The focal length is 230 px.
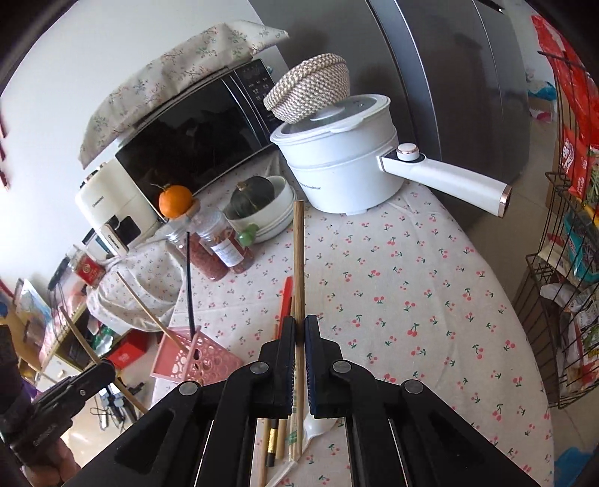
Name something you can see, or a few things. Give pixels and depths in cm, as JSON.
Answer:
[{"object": "red spoon", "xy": [286, 296], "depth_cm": 35.9}, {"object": "white spoon", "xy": [315, 427], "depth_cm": 20.4}, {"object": "long handle", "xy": [449, 180], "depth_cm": 23.7}]

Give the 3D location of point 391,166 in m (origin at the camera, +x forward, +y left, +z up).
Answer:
(0.313, -0.139, 0.149)

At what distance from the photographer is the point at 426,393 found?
0.061 metres

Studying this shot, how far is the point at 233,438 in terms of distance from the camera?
4.6 centimetres

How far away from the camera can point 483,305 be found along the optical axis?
0.214 meters

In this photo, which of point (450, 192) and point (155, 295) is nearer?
point (450, 192)

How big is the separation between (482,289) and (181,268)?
715 mm

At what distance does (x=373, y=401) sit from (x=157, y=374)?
28.0 centimetres

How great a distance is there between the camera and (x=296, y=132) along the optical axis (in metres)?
0.348

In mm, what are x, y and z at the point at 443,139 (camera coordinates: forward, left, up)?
(368, -300, 262)

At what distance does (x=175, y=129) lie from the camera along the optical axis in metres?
0.436

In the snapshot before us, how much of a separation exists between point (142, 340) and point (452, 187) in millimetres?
1279

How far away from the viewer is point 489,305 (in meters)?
0.208

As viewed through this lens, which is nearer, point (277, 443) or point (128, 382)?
point (277, 443)

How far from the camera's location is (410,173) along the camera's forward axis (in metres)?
0.289

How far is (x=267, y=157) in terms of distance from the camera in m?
0.616

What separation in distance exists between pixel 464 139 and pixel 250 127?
1.765 ft

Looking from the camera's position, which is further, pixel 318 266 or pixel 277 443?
pixel 318 266
